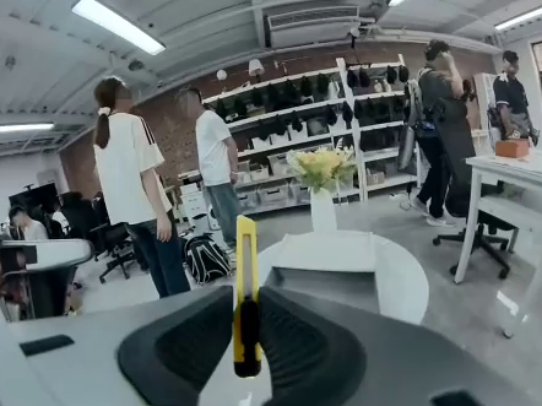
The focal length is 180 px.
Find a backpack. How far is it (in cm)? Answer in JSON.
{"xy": [206, 260], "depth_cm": 148.9}
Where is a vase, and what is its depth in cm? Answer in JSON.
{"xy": [323, 210], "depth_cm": 51.8}
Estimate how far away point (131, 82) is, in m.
2.788
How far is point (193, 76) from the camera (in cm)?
277.3
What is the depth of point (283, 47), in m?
2.432
